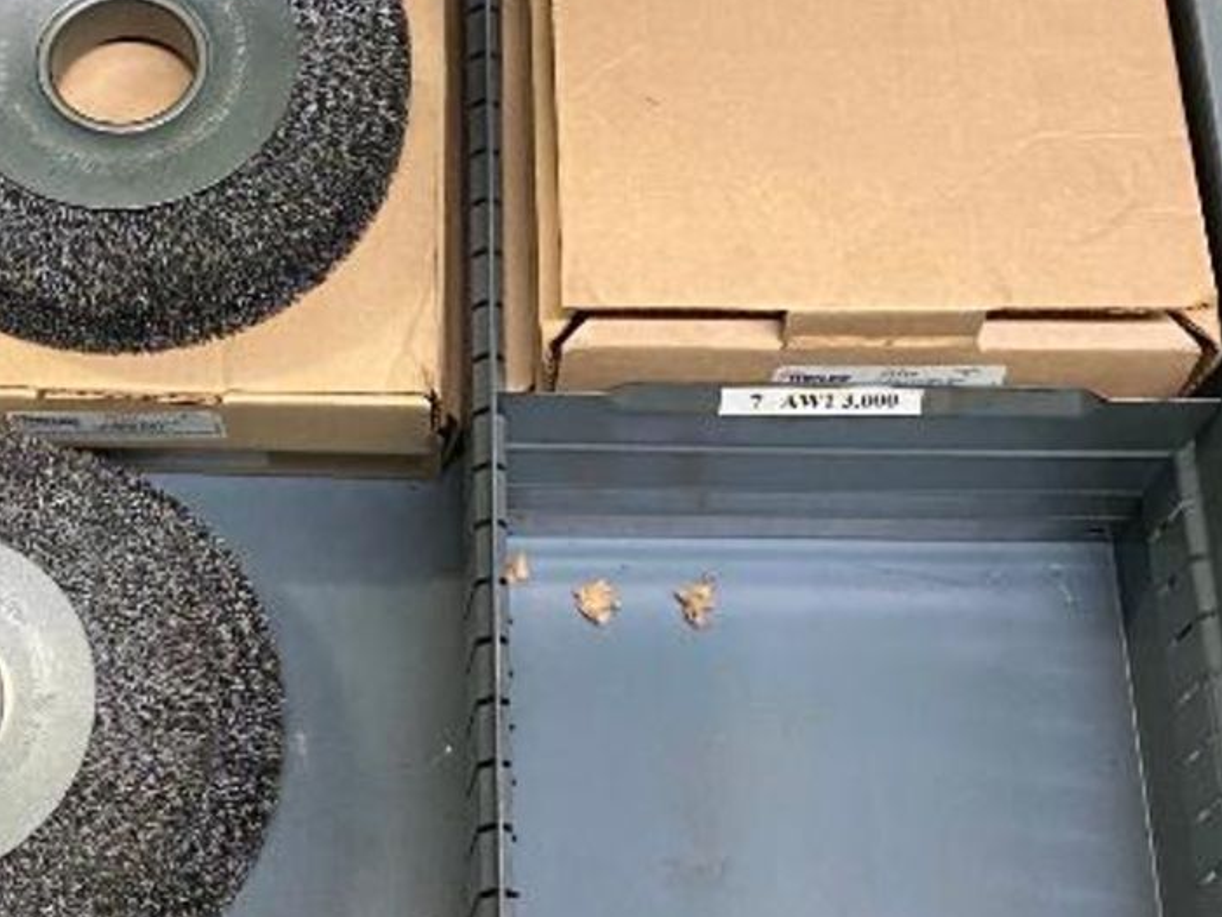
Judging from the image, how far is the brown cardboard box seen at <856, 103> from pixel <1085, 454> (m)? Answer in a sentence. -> The distance from the brown cardboard box seen at <856, 103> to pixel <1085, 454> is 0.141 m.
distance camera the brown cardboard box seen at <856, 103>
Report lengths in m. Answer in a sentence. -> From where the picture was taken, the brown cardboard box seen at <856, 103> is about 0.988 m away.
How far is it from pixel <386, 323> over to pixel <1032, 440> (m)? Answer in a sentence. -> Taking depth into account, pixel <386, 323> and pixel <1032, 440> are 0.216 m apart.
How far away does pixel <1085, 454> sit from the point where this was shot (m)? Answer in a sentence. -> The image puts pixel <1085, 454> at a depth of 1.015 m.
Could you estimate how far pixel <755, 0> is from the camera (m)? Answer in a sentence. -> Seen from the camera, pixel <755, 0> lies at a depth of 1.008 m.
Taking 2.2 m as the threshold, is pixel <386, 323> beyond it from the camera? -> No.
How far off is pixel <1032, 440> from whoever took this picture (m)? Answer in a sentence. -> From where the picture was taken, pixel <1032, 440> is about 1.011 m away.
